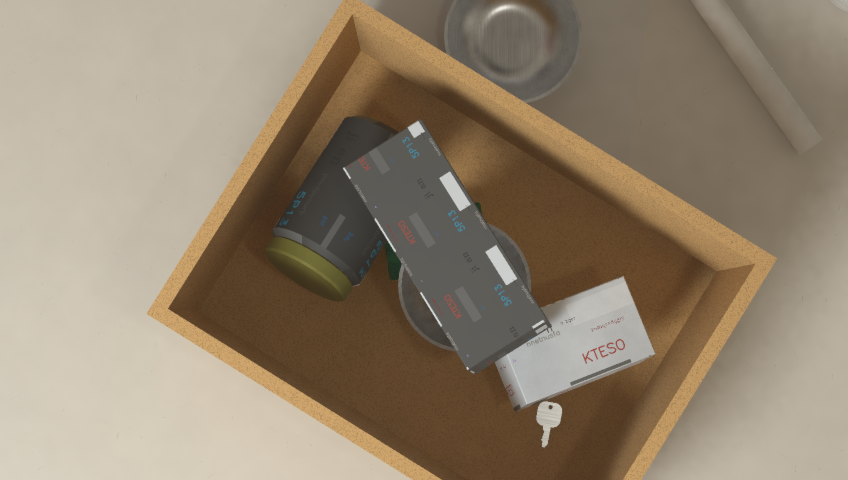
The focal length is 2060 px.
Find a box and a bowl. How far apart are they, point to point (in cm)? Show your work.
Box: pixel (577, 345), depth: about 171.0 cm
Bowl: pixel (516, 42), depth: about 185.4 cm
Difference across the image: about 26.9 cm
Depth difference = 185.4 - 171.0 = 14.4 cm
Distance = sqrt(difference across the image^2 + depth difference^2) = sqrt(26.9^2 + 14.4^2) = 30.5 cm
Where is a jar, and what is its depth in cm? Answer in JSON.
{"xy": [331, 218], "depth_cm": 173.0}
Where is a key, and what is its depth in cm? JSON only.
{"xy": [548, 418], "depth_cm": 183.8}
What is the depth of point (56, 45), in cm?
185.8
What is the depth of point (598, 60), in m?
1.86
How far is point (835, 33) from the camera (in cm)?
185.9
